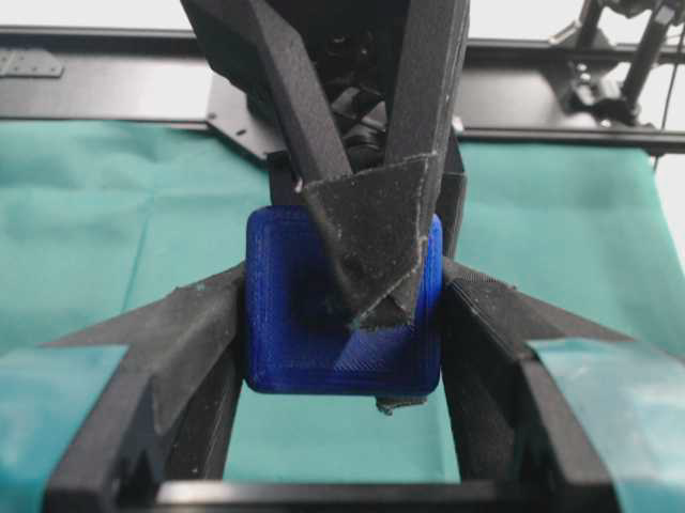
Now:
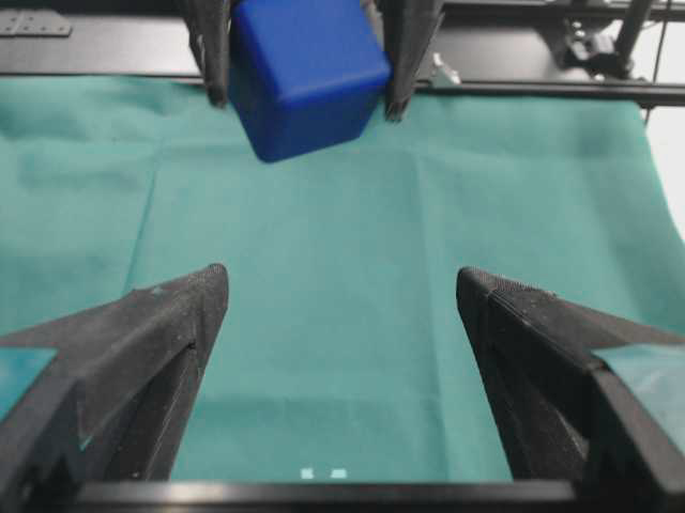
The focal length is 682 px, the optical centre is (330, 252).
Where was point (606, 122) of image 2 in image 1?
[614, 171]
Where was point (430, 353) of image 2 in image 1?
[433, 424]
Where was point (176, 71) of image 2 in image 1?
[170, 114]
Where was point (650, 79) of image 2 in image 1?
[658, 126]
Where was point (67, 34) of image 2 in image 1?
[59, 75]
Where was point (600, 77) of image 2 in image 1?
[607, 123]
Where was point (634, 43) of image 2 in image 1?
[641, 87]
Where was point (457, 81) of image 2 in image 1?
[460, 128]
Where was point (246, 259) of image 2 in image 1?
hidden
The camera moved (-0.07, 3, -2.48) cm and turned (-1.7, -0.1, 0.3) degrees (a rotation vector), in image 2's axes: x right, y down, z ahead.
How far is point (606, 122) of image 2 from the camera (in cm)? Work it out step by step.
In image 1: (614, 171)
Lens distortion: small
Without the rotation = (614, 171) rotated by (1.7, 0.1, -0.3) degrees = (616, 149)
Disparity in y = 149 - 122 = 27 px
Pixels from centre = 149 - 252 = -103 px
Depth = (focal length × move down - pixels from centre × move ahead) / disparity = (682 × 3 - (-103) × (-2.48)) / 27 = (2046 - 255.44) / 27 = 1790.56 / 27 = 66.3 cm
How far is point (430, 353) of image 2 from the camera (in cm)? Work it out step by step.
In image 1: (433, 424)
Lens distortion: small
Without the rotation = (433, 424) rotated by (1.7, 0.1, -0.3) degrees = (434, 402)
Disparity in y = 402 - 353 = 49 px
Pixels from centre = 402 - 252 = 150 px
Depth = (focal length × move down - pixels from centre × move ahead) / disparity = (682 × 3 - 150 × (-2.48)) / 49 = (2046 - (-372)) / 49 = 2418 / 49 = 49.3 cm
